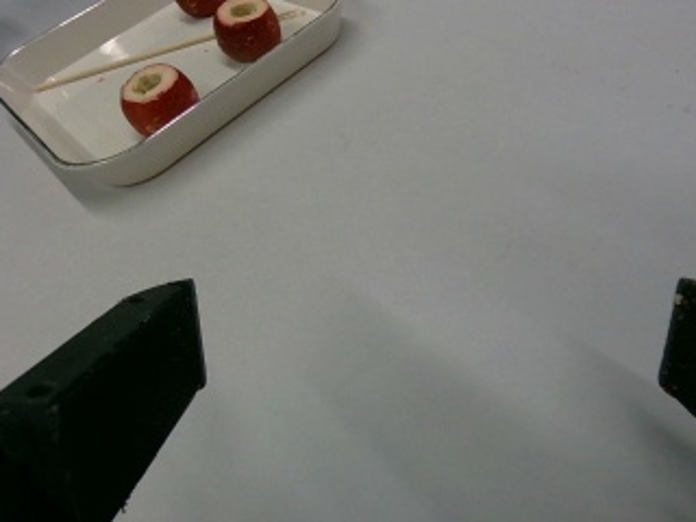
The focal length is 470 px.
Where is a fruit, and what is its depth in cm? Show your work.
Location: (159, 96)
Edges: (126, 116), (184, 74)
Apparent size = sqrt((184 - 126)**2 + (116 - 74)**2) = 72 px
Actual size ~ 2.9 cm
Distance = focal length * actual size / apparent size = 470 * 2.9 / 72 = 18.9 cm
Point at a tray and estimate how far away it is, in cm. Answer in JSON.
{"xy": [90, 131], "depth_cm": 21.8}
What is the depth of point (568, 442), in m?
0.103
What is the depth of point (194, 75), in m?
0.227
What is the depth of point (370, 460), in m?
0.110
